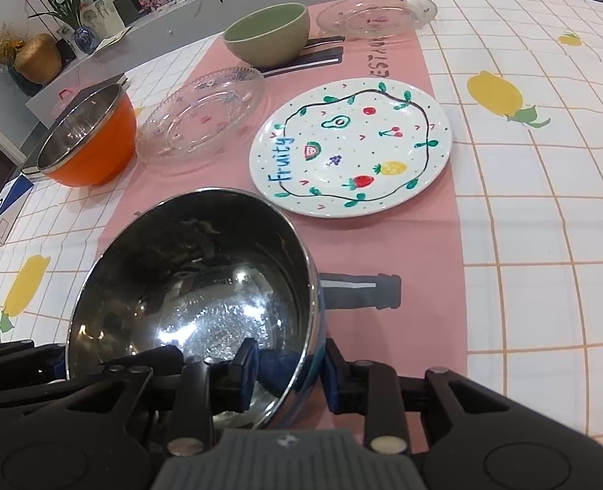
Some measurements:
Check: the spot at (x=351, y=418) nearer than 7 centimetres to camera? no
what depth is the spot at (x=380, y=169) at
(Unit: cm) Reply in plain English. Looking through the camera, the spot at (x=380, y=169) is about 22 centimetres away.
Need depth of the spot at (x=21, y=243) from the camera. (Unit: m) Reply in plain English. Measured from the camera, the spot at (x=21, y=243) is 0.36 metres away.
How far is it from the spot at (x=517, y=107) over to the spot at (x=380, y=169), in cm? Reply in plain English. A string stretched from the spot at (x=517, y=107) to the spot at (x=380, y=169) would measure 14 centimetres.
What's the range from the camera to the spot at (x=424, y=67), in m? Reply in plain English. The spot at (x=424, y=67) appears at a camera distance of 0.28 metres.
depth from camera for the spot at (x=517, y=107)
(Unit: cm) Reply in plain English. The z-distance from the camera to the spot at (x=517, y=107) is 23 centimetres.
